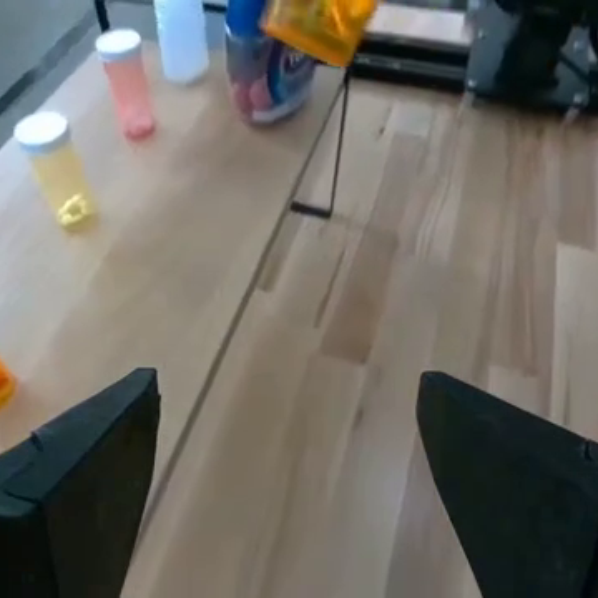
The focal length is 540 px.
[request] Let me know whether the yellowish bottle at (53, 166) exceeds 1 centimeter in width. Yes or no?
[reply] yes
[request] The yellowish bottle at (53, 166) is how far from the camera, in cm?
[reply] About 27.7 centimeters.
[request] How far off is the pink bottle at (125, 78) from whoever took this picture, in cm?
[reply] 32.4 centimeters from the camera.
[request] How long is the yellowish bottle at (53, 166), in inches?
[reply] I make the yellowish bottle at (53, 166) about 2.5 inches.
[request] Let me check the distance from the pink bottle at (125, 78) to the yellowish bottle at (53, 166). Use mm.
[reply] Straight line: 85 millimeters.
